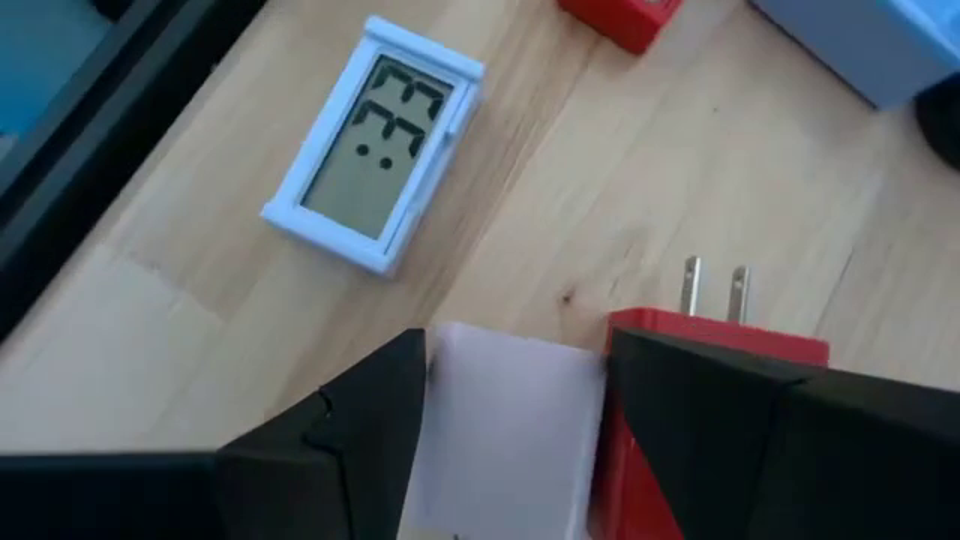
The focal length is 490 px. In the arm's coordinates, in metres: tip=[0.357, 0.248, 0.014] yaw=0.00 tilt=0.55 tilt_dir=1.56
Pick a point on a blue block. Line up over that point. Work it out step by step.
Blue block: at (885, 42)
Spot straight below the gripper: (524, 349)
Offset right in the picture ≈ 0.101 m
Offset up in the picture ≈ 0.083 m
Picture right, in the arm's axes = (cos(yaw), sin(yaw)) = (cos(0.00), sin(0.00)) = (1.000, 0.000)
Picture up, in the arm's axes = (-sin(yaw), cos(yaw)) = (0.000, 1.000)
Move = offset right × picture right + offset up × picture up = 0.101 × (1.000, 0.000) + 0.083 × (0.000, 1.000) = (0.101, 0.083) m
New position = tip + move = (0.357, 0.248) + (0.101, 0.083) = (0.458, 0.331) m
Distance to move = √(0.101² + 0.083²) = 0.131 m
Lined up to begin with (within 0.02 m)? 0.131 ≥ 0.02, so no
